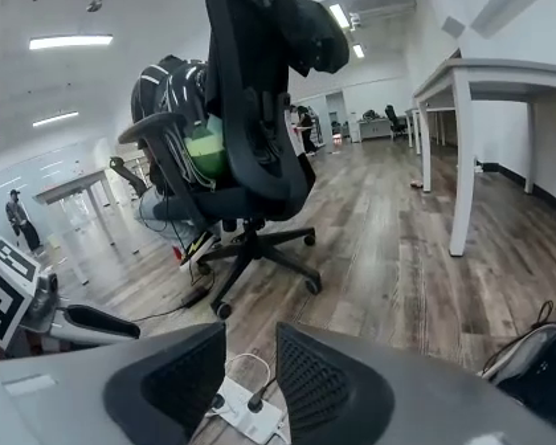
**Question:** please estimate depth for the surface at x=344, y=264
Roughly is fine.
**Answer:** Approx. 86 cm.

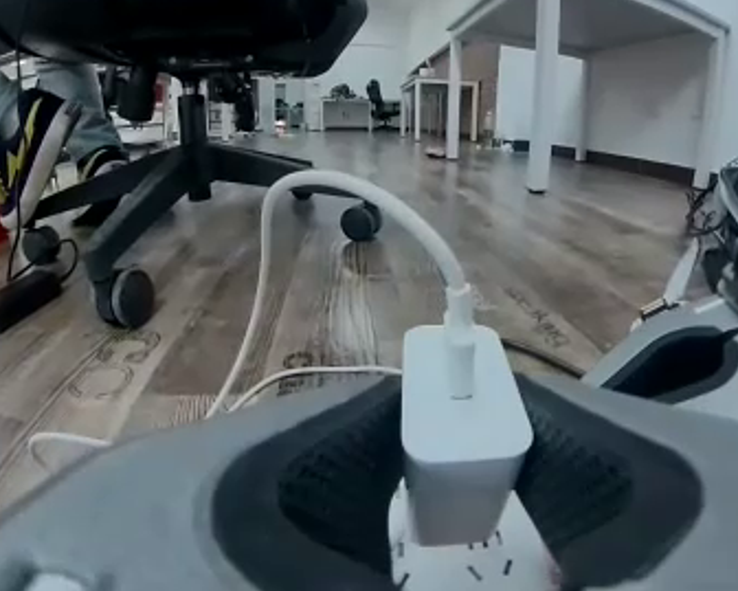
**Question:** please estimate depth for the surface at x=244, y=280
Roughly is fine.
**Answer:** Approx. 45 cm.

